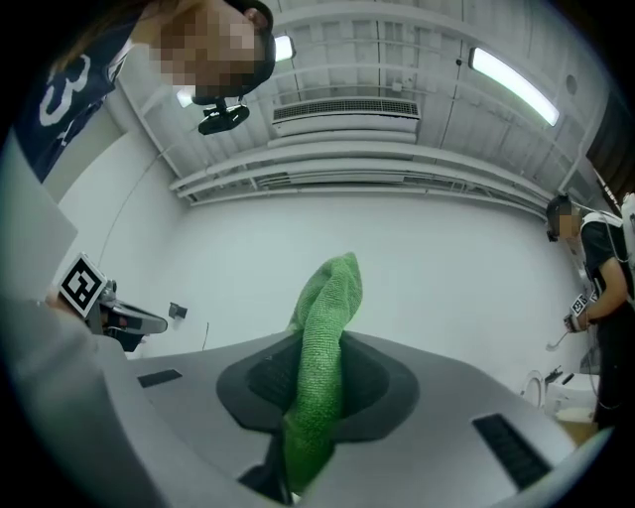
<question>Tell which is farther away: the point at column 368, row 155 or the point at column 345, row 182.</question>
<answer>the point at column 345, row 182</answer>
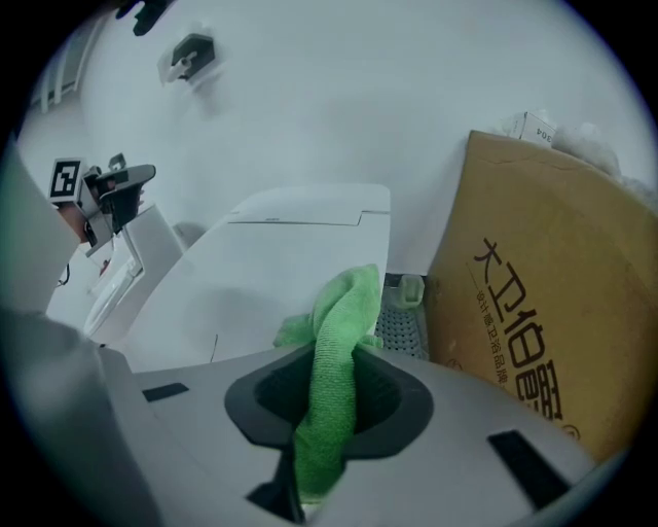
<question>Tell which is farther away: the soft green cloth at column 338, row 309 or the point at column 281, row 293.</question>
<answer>the point at column 281, row 293</answer>
